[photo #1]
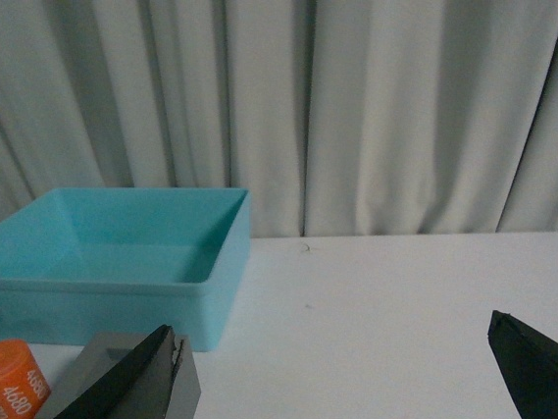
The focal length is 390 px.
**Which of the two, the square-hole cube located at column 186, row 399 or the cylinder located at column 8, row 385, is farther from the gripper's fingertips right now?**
the cylinder

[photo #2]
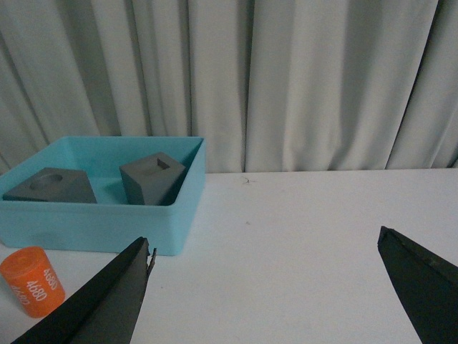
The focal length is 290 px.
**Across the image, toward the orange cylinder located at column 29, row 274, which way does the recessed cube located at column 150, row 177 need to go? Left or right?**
left

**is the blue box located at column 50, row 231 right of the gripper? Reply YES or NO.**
NO

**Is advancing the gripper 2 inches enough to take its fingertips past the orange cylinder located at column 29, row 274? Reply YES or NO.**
NO

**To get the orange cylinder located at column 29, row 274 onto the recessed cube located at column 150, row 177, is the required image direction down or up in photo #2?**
up

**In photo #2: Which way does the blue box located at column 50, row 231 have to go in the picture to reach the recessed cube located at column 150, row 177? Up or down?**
up

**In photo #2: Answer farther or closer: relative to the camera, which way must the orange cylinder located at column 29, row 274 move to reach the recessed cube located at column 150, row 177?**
farther

